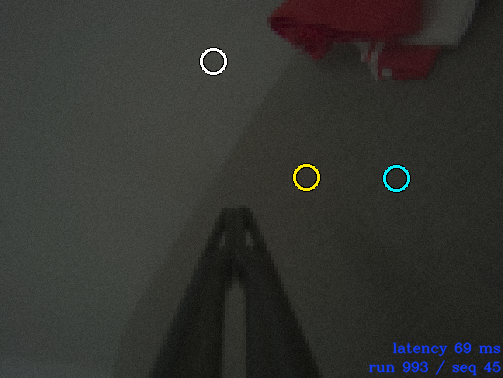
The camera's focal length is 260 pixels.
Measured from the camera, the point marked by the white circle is 537 mm away.
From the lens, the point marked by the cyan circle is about 171 mm away.
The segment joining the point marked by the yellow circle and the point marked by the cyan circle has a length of 96 mm.
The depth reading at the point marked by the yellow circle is 257 mm.
